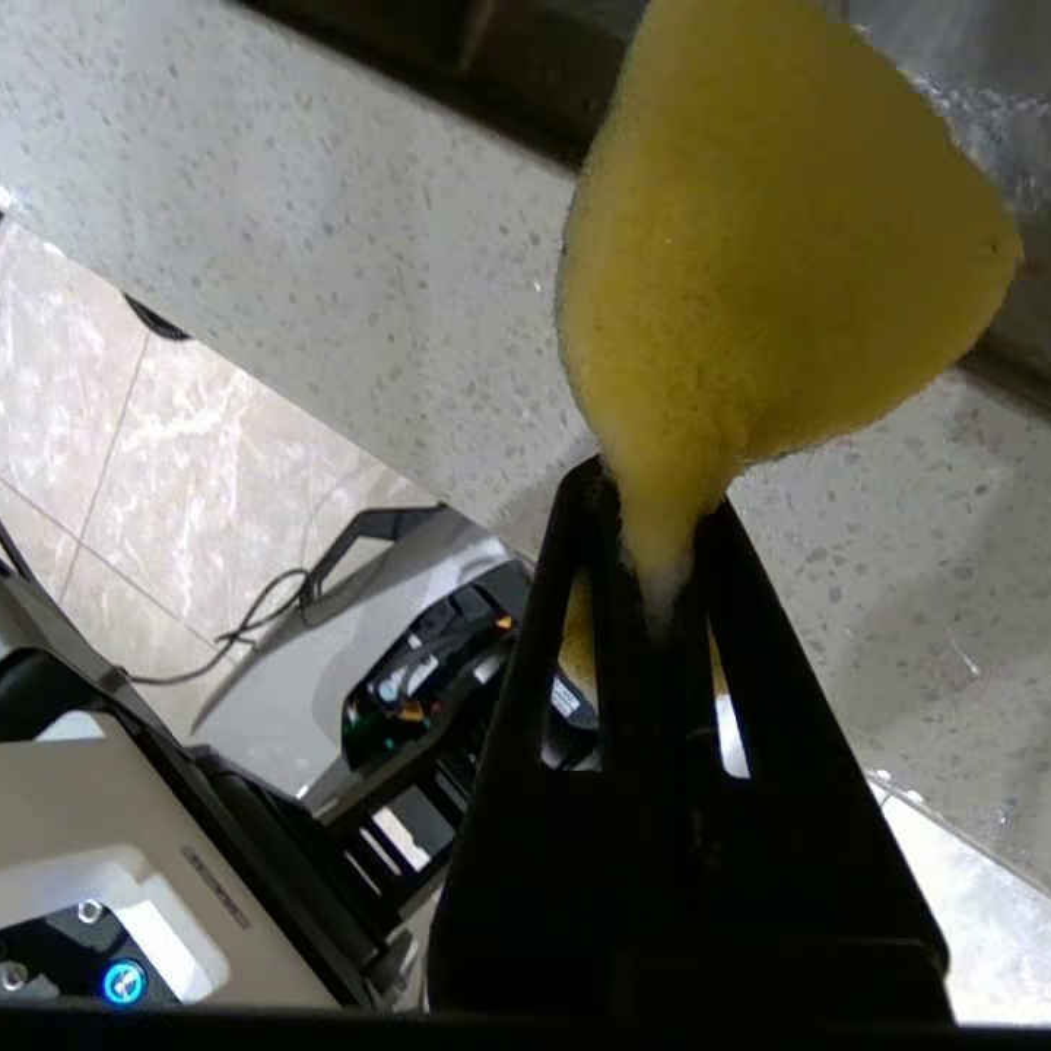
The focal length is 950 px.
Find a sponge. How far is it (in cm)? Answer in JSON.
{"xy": [764, 276], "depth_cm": 10.3}
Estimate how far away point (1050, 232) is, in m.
0.384
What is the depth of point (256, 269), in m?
0.296
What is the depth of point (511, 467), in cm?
27.0
